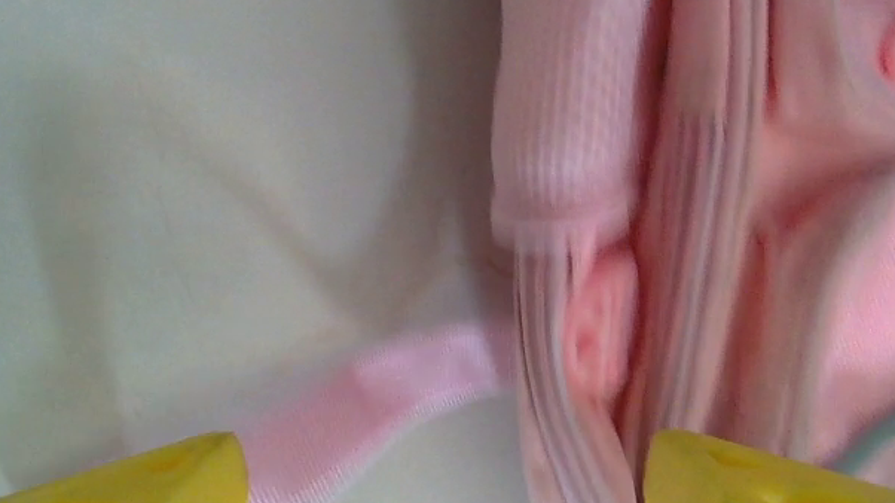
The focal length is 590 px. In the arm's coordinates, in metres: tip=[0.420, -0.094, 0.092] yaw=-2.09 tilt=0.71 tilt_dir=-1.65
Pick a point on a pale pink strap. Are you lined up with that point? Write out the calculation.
Pale pink strap: pixel (391, 387)
Going straight down, the gripper lands at: (273, 345)
Offset right in the picture: about 0.036 m
Offset up in the picture: about -0.021 m
Picture right, in the arm's axes = (cos(yaw), sin(yaw)) = (cos(-2.09), sin(-2.09)) = (-0.496, -0.868)
Picture up, in the arm's axes = (-sin(yaw), cos(yaw)) = (0.868, -0.496)
Move = offset right * picture right + offset up * picture up = 0.036 * (-0.496, -0.868) + (-0.021) * (0.868, -0.496) = (-0.036, -0.021) m
New position = tip + move = (0.420, -0.094) + (-0.036, -0.021) = (0.384, -0.115) m
Distance to move = sqrt((-0.036)^2 + (-0.021)^2) = 0.042 m
Lined up (within 0.02 m)? 0.042 >= 0.02, so no
